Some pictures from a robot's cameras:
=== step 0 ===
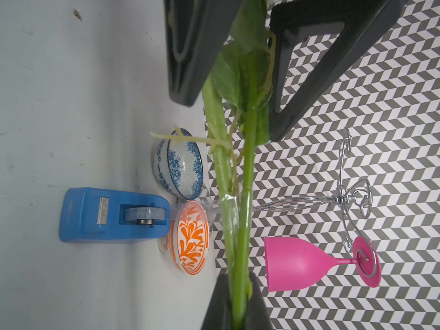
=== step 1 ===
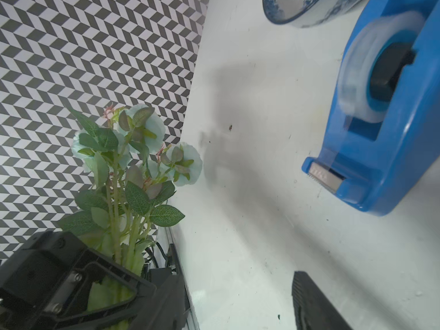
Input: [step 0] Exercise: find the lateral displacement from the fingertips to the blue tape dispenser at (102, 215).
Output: 134 millimetres to the left
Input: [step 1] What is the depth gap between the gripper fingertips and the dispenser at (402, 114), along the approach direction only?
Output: 35 millimetres
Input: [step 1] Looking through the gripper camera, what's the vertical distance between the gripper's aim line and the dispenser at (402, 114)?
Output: 70 millimetres up
